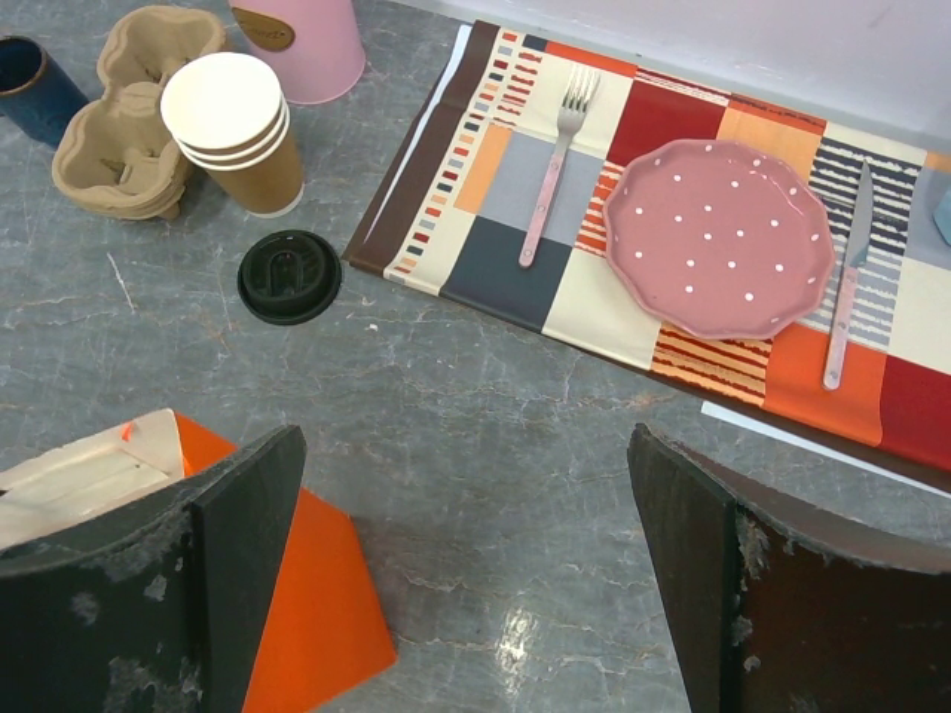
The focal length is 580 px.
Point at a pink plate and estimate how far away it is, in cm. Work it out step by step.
Location: (718, 233)
Endpoints: (608, 239), (829, 239)
Apparent size = 829 - 608 = 221 px
True size ~ 18.9 cm
Distance = focal length * true size / apparent size = 580 * 18.9 / 221 = 49.6 cm
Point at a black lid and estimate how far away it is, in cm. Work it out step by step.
Location: (291, 274)
Endpoints: (238, 277), (341, 277)
Apparent size = 341 - 238 = 103 px
True size ~ 8.5 cm
Distance = focal length * true size / apparent size = 580 * 8.5 / 103 = 47.9 cm
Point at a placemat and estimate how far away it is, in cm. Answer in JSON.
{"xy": [448, 230], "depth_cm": 52.3}
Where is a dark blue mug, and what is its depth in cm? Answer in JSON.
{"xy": [40, 97], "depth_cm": 49.7}
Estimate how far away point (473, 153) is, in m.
0.549
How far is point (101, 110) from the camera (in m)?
0.502
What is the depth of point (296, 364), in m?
0.485
